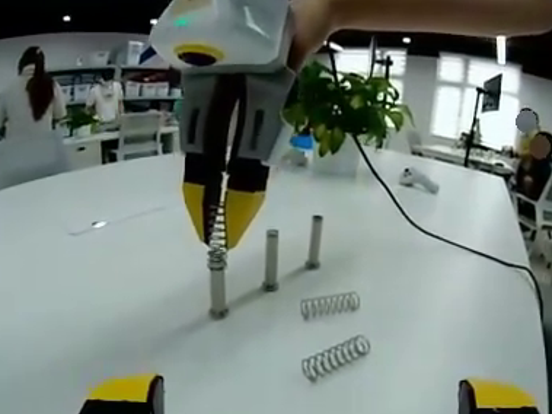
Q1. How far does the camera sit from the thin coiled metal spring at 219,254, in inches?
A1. ~8.8 in

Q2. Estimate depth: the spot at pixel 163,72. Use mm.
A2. ~5223 mm

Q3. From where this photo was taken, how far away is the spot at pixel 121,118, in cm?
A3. ~261.0 cm

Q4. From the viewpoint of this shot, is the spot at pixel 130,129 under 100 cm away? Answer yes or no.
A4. no

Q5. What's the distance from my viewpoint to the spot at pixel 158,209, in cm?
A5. ~50.9 cm

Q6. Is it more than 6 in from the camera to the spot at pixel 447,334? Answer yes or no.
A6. yes

